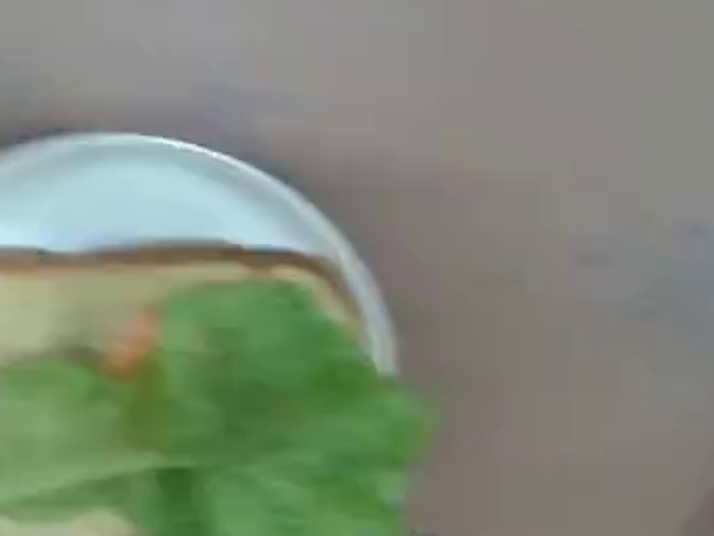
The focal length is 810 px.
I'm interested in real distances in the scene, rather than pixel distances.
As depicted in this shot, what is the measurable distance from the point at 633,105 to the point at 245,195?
0.14 meters

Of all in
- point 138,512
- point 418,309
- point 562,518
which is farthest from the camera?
point 562,518

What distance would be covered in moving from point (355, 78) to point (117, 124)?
8.2cm

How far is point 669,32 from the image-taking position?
30.4 centimetres

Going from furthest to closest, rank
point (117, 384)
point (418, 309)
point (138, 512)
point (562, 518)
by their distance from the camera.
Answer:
point (562, 518)
point (418, 309)
point (138, 512)
point (117, 384)

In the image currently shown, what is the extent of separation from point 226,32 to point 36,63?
0.06m

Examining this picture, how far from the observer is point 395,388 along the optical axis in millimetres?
268

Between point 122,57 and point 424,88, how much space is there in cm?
10.3

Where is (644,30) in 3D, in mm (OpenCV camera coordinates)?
(99, -83, 302)

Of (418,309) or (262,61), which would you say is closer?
(262,61)

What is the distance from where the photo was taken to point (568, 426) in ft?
1.09

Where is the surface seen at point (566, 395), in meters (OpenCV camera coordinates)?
(0.081, 0.050, 0.328)

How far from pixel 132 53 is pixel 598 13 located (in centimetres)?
16.1

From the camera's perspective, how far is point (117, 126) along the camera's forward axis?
0.864 ft

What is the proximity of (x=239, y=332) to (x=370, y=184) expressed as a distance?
0.08 m

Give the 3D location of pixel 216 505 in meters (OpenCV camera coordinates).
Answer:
(-0.046, 0.077, 0.255)

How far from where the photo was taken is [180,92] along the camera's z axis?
10.48 inches

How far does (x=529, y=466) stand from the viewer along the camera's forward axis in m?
0.33

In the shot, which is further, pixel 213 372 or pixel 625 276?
pixel 625 276

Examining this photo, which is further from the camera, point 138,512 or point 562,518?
point 562,518

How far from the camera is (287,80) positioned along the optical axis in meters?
0.27

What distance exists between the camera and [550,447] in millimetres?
331

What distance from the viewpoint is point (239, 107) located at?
0.27 metres
